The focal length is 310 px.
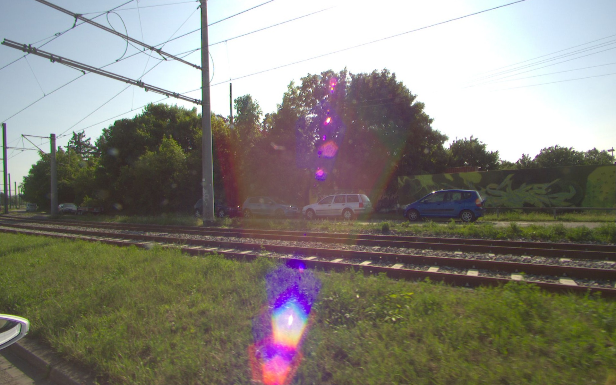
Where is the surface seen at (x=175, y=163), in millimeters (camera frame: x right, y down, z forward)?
(-12037, -3070, 28630)

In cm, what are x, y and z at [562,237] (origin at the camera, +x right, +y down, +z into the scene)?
(667, 98, 829)

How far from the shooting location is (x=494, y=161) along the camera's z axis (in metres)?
61.5

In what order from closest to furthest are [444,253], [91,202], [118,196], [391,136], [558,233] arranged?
1. [444,253]
2. [558,233]
3. [391,136]
4. [118,196]
5. [91,202]

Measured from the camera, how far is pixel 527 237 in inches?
338

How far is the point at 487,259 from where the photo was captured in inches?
246

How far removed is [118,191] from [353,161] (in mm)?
26001

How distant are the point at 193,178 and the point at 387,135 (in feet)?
60.9

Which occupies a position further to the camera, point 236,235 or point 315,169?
point 315,169

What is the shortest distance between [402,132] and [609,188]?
1586cm

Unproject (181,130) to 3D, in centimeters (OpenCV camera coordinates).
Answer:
(-1493, -764, 3699)

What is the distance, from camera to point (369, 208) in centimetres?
1776

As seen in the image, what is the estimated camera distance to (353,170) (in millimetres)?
35377

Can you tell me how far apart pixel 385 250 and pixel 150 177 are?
84.1 feet

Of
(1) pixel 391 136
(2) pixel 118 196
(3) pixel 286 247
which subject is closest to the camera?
(3) pixel 286 247

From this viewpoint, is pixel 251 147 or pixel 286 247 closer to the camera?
pixel 286 247

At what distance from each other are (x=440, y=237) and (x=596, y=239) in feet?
11.8

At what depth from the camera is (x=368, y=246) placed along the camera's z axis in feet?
27.7

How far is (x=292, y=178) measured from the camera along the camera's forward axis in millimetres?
23277

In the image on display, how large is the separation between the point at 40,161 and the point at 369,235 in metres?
62.7

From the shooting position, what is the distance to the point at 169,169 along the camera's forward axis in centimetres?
2974

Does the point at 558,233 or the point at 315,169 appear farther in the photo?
the point at 315,169

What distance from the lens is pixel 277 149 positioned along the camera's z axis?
26334mm
